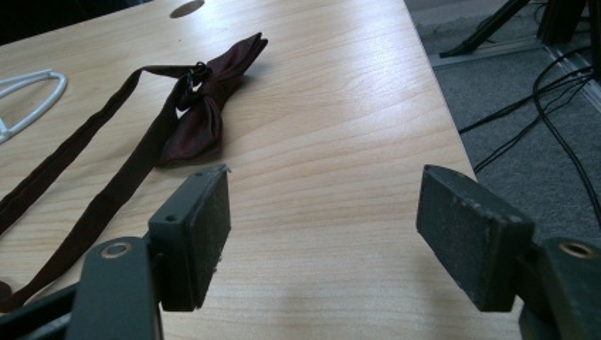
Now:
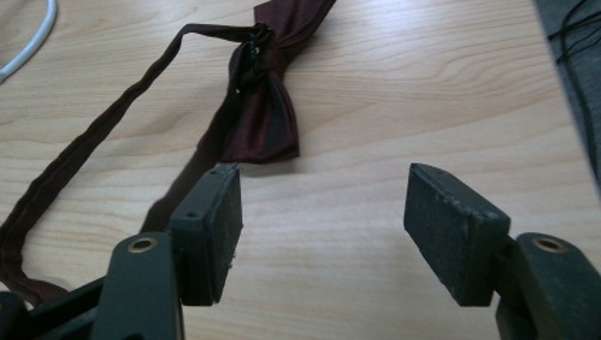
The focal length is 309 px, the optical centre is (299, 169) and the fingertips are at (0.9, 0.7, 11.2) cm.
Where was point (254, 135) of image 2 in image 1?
[186, 140]
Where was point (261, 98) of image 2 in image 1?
[197, 115]
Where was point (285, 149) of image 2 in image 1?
[208, 146]
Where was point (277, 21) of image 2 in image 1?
[219, 65]
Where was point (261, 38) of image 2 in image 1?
[199, 73]
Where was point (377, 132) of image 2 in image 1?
[290, 132]
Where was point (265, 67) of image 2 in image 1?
[201, 92]
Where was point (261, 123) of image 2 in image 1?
[195, 133]
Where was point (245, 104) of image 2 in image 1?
[183, 119]
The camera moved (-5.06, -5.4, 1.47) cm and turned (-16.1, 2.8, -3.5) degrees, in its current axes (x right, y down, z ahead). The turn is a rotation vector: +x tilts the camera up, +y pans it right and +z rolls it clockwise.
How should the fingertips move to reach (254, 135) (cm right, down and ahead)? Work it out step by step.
Same point in image 1: (186, 140)
Lens distortion: small
Corrected for the turn = (186, 140) rotated by (16.1, -2.8, 3.5) degrees = (164, 38)
Disparity in y = 38 - 135 = -97 px
Pixels from centre = 38 - 169 = -131 px
Depth = (focal length * move down - pixels from centre * move ahead) / disparity = (309 * (-5.4) - (-131) * 1.47) / (-97) = (-1668.6 - (-192.57)) / (-97) = -1476.03 / (-97) = 15.2 cm
Right of the camera = (x - centre x) * depth / focal length = (254 - 299) * 15.2 / 309 = -2.2 cm
Down from the camera = (y - centre y) * depth / focal length = (135 - 169) * 15.2 / 309 = -1.7 cm
From the fingertips = (right, down, depth) - fingertips = (-2.2, -1.7, 15.2) - (0.9, 0.7, 11.2) = (-3.1, -2.4, 4.0) cm
Between the fingers? no
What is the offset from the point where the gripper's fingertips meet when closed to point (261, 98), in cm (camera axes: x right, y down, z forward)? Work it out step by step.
Same point in image 1: (197, 115)
Lens distortion: small
Corrected for the turn = (197, 115) rotated by (16.1, -2.8, 3.5) degrees = (175, 8)
Disparity in y = 8 - 98 = -90 px
Pixels from centre = 8 - 169 = -161 px
Depth = (focal length * move down - pixels from centre * move ahead) / disparity = (309 * (-5.4) - (-161) * 1.47) / (-90) = (-1668.6 - (-236.67)) / (-90) = -1431.93 / (-90) = 15.9 cm
Right of the camera = (x - centre x) * depth / focal length = (261 - 299) * 15.9 / 309 = -2.0 cm
Down from the camera = (y - centre y) * depth / focal length = (98 - 169) * 15.9 / 309 = -3.7 cm
From the fingertips = (right, down, depth) - fingertips = (-2.0, -3.7, 15.9) - (0.9, 0.7, 11.2) = (-2.9, -4.4, 4.7) cm
Between the fingers? no
